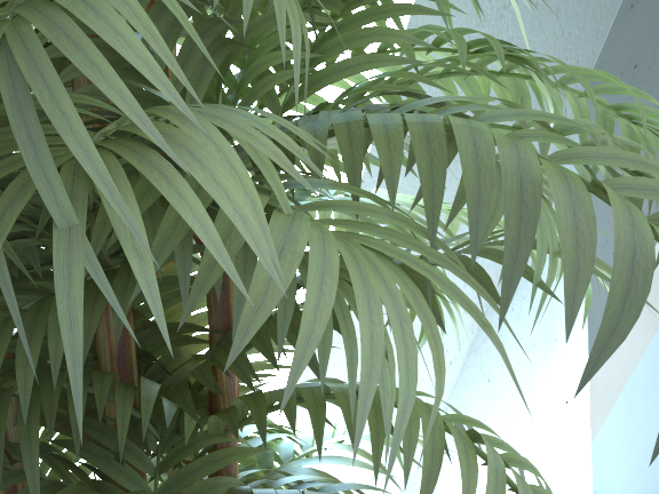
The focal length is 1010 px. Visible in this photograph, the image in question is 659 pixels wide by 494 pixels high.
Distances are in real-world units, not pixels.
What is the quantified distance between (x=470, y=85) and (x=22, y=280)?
15.9 inches

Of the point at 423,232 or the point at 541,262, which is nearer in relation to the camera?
the point at 423,232

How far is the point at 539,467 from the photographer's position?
221 cm

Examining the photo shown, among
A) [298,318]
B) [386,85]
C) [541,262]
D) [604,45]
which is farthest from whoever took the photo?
[604,45]

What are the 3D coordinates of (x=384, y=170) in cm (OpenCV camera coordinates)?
(3, -4, 48)

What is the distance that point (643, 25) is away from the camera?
6.09 ft

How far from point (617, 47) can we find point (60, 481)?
5.03ft

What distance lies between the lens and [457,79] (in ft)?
2.75

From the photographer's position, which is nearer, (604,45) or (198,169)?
(198,169)

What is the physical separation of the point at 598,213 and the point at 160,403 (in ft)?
4.80

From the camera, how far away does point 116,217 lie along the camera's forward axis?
0.31m

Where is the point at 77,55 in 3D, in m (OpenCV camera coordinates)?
(-0.08, -0.06, 0.32)

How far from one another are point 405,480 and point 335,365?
167 centimetres

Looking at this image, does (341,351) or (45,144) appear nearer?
(45,144)

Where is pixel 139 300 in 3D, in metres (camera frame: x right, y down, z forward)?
(-0.14, 0.04, 0.72)

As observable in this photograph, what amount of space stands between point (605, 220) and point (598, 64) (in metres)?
0.30

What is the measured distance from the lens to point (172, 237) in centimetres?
43

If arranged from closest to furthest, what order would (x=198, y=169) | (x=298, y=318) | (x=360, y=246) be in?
(x=198, y=169) < (x=360, y=246) < (x=298, y=318)

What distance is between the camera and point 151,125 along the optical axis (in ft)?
1.05

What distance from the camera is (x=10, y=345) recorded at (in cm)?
70

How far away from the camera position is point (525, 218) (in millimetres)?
433

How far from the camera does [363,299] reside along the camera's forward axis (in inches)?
15.6

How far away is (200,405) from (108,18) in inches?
17.5
